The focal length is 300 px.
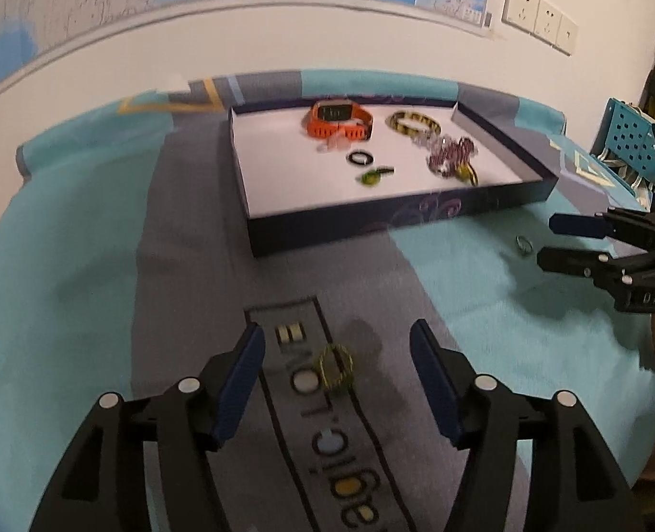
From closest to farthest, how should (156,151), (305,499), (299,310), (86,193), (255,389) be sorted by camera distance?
(305,499)
(255,389)
(299,310)
(86,193)
(156,151)

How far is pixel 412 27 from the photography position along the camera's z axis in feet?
0.99

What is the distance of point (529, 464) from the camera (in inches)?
3.81

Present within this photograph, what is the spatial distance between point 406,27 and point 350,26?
8.6 centimetres

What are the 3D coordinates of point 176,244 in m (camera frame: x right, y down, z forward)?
(-0.098, -0.013, 0.174)

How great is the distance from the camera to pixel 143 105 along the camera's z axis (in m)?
0.27

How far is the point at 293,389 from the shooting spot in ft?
0.41

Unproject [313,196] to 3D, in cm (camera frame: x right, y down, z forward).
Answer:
(-1.1, -5.1, 21.2)

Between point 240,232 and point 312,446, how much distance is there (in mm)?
134

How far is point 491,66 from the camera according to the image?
366mm

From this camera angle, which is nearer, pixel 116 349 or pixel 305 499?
pixel 305 499

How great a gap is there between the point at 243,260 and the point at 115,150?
0.26m

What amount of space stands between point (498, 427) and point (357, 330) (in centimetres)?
9.7

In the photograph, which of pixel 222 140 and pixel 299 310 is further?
pixel 222 140

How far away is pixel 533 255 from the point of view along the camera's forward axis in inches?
7.56

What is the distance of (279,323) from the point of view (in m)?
0.15

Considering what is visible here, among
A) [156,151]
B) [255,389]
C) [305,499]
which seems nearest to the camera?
[305,499]

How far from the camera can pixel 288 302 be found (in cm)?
15.6

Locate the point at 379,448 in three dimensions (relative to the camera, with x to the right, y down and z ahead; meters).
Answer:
(0.022, 0.080, 0.109)

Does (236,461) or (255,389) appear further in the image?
(255,389)

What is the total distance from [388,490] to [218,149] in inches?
11.38

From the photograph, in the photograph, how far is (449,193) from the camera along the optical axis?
18.4 centimetres

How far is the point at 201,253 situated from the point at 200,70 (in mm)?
272
